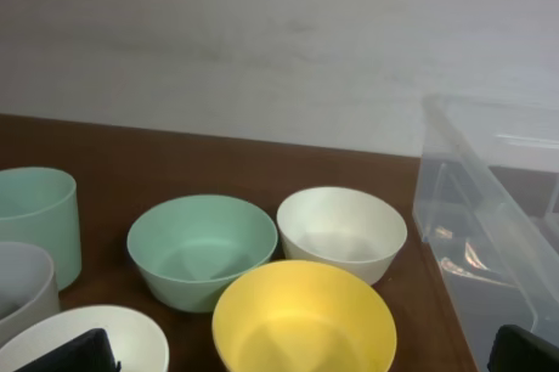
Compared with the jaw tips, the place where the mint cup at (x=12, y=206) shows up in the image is higher.
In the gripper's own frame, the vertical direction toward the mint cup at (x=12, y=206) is down.
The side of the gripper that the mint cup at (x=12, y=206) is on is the left.
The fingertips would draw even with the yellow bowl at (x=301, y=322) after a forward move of 0.17 meters.
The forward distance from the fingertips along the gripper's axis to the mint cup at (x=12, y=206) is 0.21 meters.
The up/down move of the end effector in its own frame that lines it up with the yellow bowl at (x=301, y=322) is 0.14 meters down.
